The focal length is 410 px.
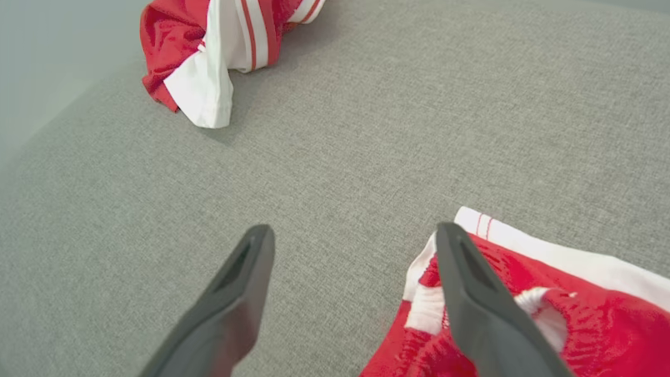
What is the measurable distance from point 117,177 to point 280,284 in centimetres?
17.4

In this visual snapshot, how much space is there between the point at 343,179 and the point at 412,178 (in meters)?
0.04

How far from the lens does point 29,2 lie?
22.59 inches

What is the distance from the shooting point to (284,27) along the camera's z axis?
0.34m

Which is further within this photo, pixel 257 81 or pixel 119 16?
pixel 119 16

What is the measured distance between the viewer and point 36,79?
59.7cm

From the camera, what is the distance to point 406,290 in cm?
19.4

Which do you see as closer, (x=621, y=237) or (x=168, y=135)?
(x=621, y=237)

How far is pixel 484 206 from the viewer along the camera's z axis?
21.3 cm

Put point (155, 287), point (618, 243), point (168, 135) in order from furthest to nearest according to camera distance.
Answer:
point (168, 135) > point (155, 287) > point (618, 243)

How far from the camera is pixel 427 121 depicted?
25.5cm

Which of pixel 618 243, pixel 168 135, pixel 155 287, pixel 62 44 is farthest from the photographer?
pixel 62 44

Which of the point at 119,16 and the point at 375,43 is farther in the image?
the point at 119,16

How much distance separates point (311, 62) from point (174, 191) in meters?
0.14

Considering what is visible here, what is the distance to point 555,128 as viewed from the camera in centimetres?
22.9

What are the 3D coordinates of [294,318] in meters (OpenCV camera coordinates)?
(-0.020, 0.065, 0.204)

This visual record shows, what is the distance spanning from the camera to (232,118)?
308 mm

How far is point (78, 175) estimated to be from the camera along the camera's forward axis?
326 mm

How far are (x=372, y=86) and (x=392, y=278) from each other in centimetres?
14.4

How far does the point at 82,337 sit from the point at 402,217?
0.20 metres

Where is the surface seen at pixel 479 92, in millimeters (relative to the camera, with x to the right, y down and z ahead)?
(92, -61, 260)

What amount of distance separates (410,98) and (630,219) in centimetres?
14.3

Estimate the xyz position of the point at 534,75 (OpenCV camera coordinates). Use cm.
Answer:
(12.7, -7.2, 25.8)
